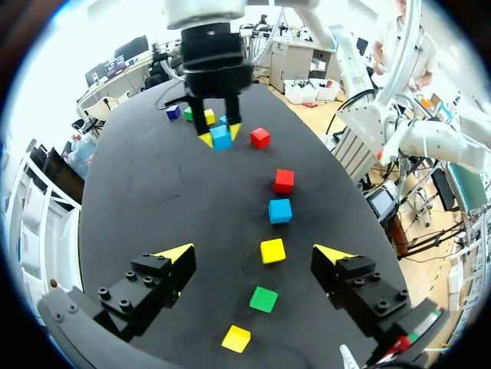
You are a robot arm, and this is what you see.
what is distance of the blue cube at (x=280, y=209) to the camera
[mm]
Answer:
Approximately 244 mm.
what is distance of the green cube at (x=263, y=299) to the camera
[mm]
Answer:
Approximately 179 mm.
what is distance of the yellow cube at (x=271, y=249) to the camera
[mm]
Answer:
Approximately 214 mm.
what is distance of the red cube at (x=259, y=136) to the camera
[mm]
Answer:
Approximately 323 mm.
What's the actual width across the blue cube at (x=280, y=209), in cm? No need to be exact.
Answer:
Approximately 3 cm.
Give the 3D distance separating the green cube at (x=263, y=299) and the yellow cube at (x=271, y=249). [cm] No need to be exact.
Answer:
Approximately 7 cm.
